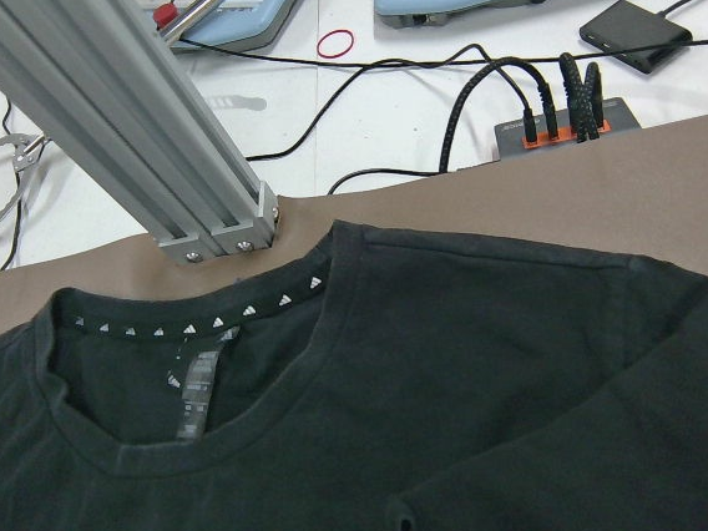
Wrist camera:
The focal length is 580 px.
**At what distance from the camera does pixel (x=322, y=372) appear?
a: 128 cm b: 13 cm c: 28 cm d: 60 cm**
c

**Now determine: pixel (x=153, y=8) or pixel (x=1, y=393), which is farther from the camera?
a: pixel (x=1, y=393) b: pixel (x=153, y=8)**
b

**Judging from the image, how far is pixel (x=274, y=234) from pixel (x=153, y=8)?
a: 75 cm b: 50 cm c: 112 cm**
b

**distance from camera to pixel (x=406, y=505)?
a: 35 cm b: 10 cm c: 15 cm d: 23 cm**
d

